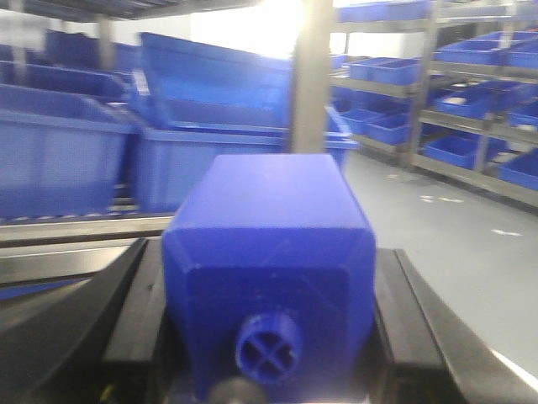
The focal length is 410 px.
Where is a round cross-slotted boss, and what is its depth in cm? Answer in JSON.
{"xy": [270, 341], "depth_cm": 7.6}
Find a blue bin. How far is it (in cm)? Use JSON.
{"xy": [62, 143], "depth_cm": 64.9}
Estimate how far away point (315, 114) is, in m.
0.748
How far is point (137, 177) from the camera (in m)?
0.761
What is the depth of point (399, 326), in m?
0.077
